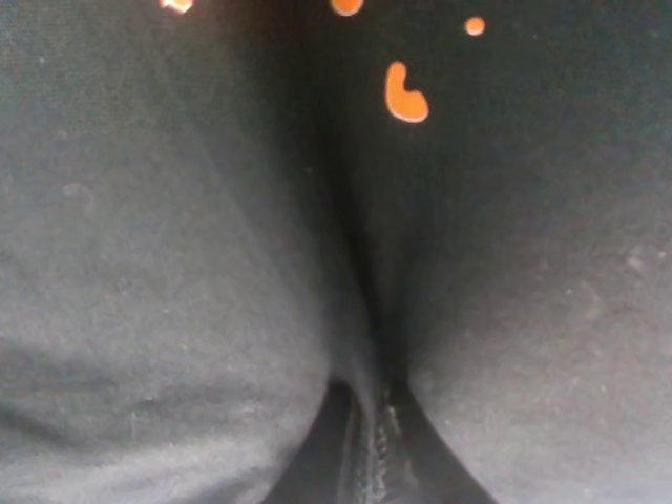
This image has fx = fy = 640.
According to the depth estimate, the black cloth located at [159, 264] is 0.13 meters from the camera.
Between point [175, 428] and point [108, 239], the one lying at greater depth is point [175, 428].
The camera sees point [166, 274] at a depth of 0.13 meters.
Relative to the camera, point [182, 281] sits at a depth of 0.13 meters.
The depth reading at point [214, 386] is 0.14 meters.
